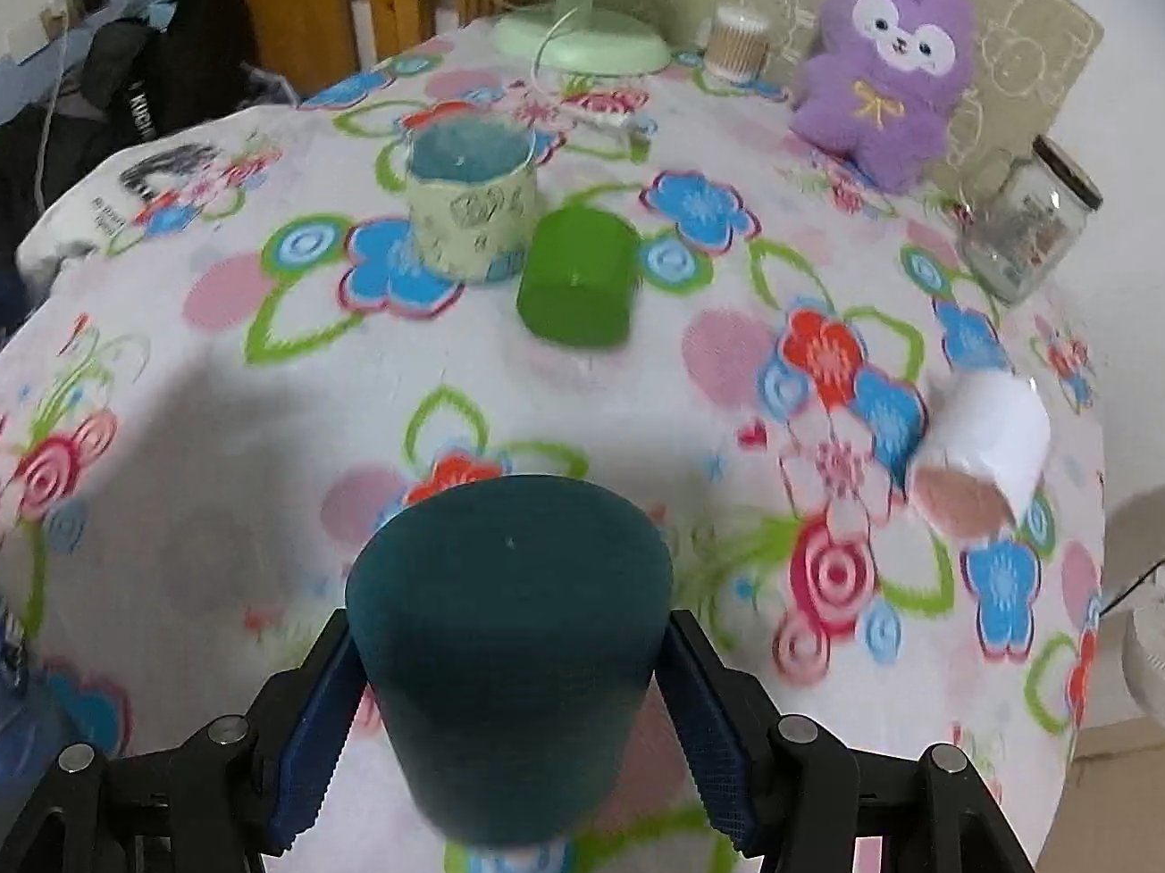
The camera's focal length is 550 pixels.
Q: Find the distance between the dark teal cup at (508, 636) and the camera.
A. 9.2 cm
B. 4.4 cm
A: A
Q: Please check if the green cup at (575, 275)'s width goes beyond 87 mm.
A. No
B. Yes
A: A
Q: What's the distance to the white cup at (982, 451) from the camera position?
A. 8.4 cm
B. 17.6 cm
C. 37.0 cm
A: B
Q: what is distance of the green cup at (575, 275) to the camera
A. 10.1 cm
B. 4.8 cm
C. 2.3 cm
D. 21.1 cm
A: D
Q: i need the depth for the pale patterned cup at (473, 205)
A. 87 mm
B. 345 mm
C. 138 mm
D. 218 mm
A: D
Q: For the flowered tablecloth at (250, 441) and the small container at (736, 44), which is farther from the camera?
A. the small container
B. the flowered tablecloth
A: A
